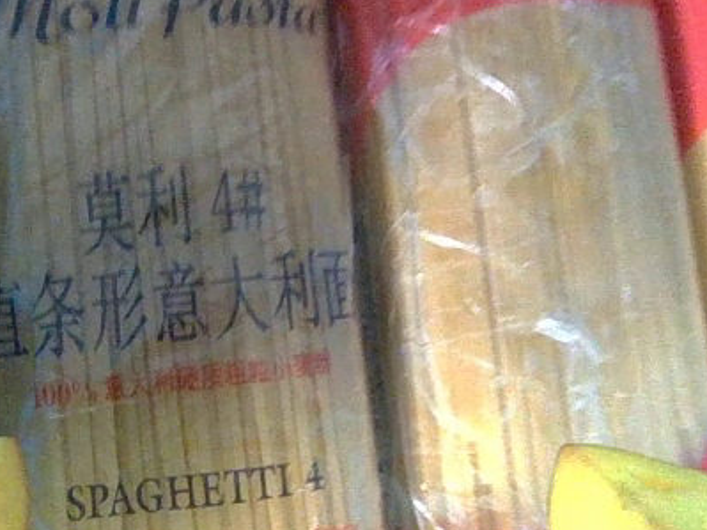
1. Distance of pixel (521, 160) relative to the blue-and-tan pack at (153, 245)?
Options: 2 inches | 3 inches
3 inches
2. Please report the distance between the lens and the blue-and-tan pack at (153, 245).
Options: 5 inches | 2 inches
5 inches
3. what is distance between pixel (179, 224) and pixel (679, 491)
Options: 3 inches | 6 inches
3 inches
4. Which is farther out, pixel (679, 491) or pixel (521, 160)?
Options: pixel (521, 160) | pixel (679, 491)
pixel (521, 160)
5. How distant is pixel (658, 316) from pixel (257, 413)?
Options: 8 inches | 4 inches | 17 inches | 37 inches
4 inches
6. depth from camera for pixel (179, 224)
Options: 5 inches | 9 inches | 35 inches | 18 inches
5 inches
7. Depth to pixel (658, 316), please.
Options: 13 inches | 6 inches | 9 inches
6 inches
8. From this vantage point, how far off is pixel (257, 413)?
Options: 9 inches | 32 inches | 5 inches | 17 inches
5 inches
